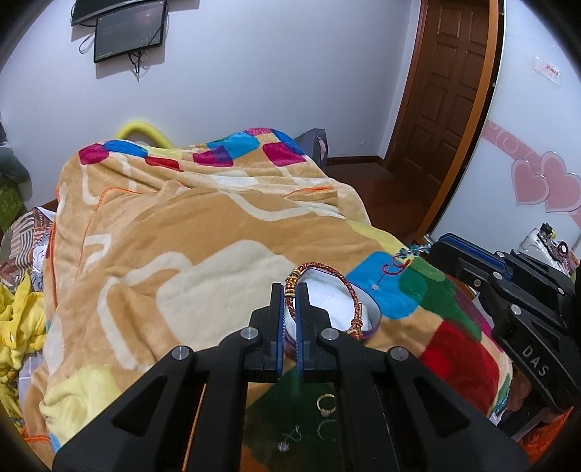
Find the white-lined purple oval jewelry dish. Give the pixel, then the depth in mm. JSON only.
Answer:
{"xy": [374, 315], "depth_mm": 203}

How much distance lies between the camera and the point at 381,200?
1585 mm

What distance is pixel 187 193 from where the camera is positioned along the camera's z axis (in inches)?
12.64

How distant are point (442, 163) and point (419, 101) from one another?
582 mm

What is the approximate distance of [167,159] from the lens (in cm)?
55.4

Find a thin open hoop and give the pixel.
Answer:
(326, 427)

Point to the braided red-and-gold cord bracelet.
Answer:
(323, 291)

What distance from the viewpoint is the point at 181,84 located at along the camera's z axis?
0.927 m

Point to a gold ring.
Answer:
(326, 403)

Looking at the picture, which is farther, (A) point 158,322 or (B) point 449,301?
(B) point 449,301

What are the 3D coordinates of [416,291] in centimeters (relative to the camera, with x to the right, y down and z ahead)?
(17.1, 7.8, 26.3)

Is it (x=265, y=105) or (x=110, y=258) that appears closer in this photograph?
(x=110, y=258)

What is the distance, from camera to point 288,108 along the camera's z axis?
4.412 ft

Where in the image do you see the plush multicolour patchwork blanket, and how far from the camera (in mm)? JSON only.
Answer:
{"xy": [203, 233], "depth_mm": 282}

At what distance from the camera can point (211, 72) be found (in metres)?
0.961

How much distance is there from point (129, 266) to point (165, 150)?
532 millimetres

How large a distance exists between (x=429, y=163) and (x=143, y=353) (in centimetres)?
204.1

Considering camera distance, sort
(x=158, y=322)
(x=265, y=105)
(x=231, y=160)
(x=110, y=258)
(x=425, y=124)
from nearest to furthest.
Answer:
(x=158, y=322) → (x=110, y=258) → (x=231, y=160) → (x=265, y=105) → (x=425, y=124)

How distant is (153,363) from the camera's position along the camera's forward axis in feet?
0.513

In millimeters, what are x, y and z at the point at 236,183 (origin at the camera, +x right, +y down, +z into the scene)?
(-138, -129, 548)

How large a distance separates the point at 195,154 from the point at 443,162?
1.749 m

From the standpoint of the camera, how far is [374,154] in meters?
2.050

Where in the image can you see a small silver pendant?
(289, 438)
